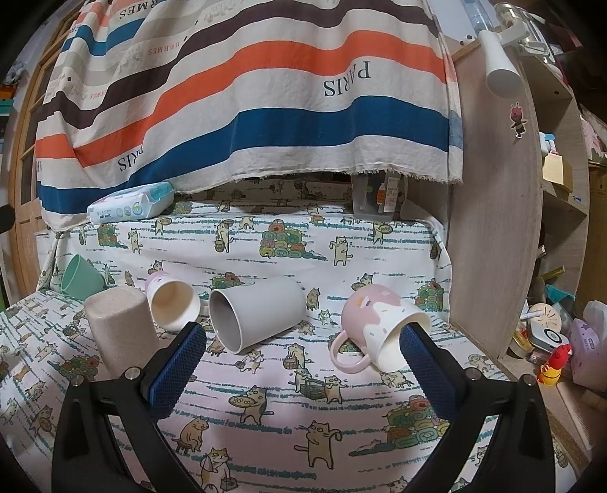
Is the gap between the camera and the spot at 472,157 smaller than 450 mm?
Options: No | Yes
Yes
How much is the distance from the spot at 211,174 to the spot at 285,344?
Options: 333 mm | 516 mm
333 mm
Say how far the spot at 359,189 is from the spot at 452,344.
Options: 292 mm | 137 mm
292 mm
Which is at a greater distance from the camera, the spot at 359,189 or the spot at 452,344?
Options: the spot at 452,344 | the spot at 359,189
the spot at 359,189
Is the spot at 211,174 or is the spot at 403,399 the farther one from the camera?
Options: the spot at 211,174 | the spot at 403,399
the spot at 211,174
